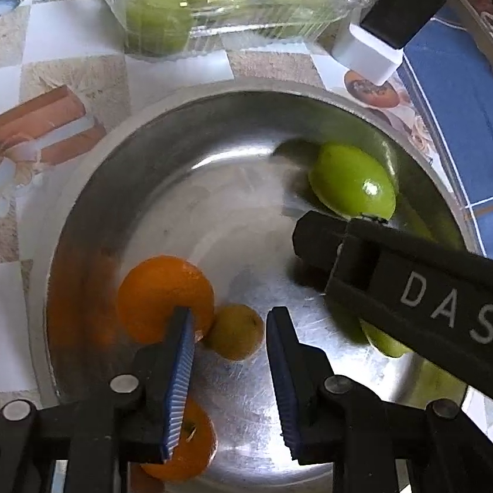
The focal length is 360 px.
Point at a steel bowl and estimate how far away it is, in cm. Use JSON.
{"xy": [202, 177], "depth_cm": 18.7}
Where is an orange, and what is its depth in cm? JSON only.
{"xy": [163, 283], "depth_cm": 13.6}
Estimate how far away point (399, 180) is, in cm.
20.1
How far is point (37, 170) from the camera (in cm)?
16.9
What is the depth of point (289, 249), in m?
0.189
